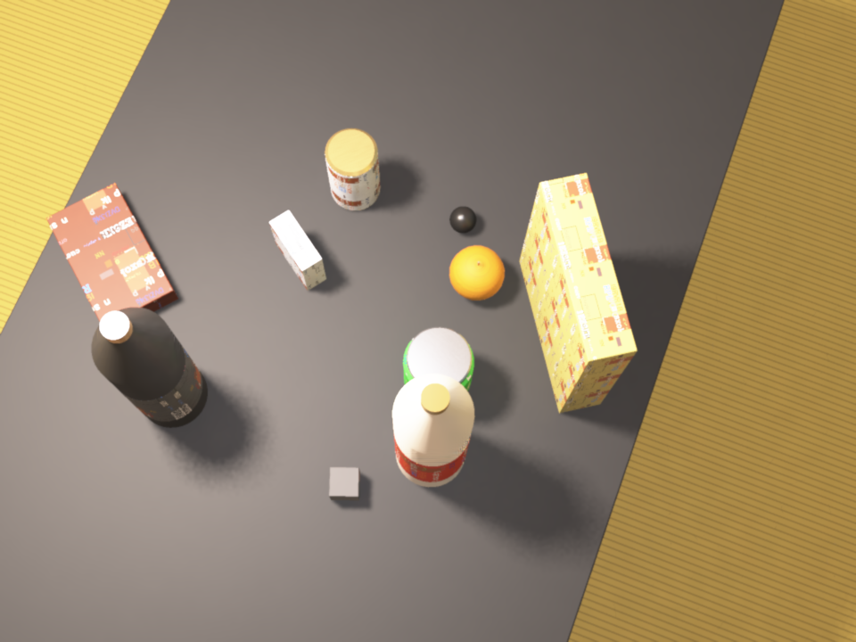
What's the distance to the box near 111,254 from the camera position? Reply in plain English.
About 1.52 m from the camera.

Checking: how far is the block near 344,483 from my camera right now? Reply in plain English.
Close to 1.44 m.

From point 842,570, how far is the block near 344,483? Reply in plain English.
My estimate is 1.28 m.

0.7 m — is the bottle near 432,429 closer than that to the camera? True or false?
false

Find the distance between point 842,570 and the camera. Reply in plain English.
About 2.30 m from the camera.

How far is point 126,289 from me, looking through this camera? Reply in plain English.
Somewhere near 1.51 m.

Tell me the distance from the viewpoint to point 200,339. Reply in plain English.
Somewhere near 1.53 m.

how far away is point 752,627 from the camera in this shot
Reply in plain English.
It's roughly 2.27 m from the lens.

